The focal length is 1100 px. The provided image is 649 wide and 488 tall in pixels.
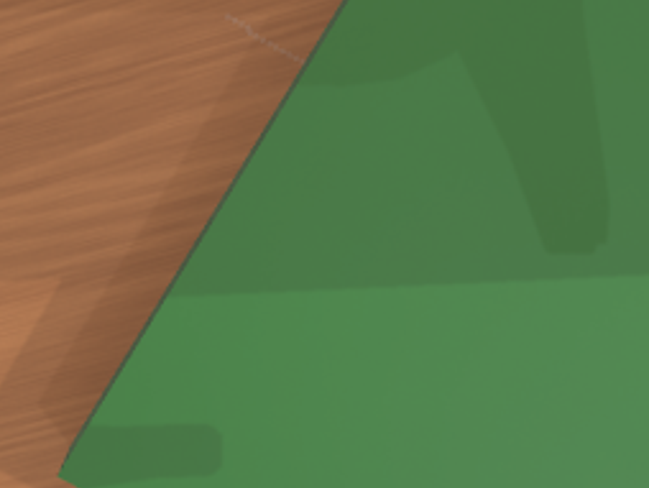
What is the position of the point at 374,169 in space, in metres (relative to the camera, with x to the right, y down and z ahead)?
(0.007, -0.010, 0.149)

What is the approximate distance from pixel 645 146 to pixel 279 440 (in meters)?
0.066

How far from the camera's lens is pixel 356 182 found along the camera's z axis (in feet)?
0.491

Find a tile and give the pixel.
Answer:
[535,310]

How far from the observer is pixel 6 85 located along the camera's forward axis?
6.07 inches

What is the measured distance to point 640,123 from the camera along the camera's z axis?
147 millimetres

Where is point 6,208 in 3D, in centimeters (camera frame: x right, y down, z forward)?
(-4.7, -0.5, 16.0)

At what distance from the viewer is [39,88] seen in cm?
15.4

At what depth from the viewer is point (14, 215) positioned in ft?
0.527

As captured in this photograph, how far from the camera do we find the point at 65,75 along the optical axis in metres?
0.154

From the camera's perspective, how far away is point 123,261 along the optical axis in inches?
6.41

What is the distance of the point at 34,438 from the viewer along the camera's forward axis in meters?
0.172
